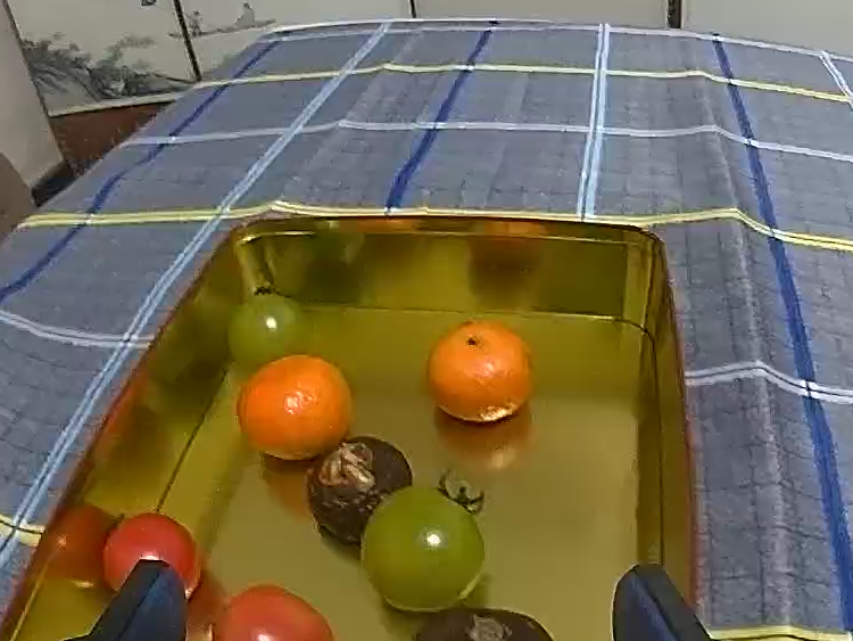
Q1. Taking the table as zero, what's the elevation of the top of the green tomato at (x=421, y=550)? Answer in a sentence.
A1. Measured up from the table, the highest point of the green tomato at (x=421, y=550) is at 3.2 cm.

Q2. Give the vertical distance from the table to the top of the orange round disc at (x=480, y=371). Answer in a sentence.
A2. Measured up from the table, the highest point of the orange round disc at (x=480, y=371) is at 2.8 cm.

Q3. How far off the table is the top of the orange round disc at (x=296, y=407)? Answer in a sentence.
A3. The top of the orange round disc at (x=296, y=407) is 3.2 cm above the table.

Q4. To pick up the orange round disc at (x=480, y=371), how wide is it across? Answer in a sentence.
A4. In reality, the orange round disc at (x=480, y=371) is 3.6 cm wide.

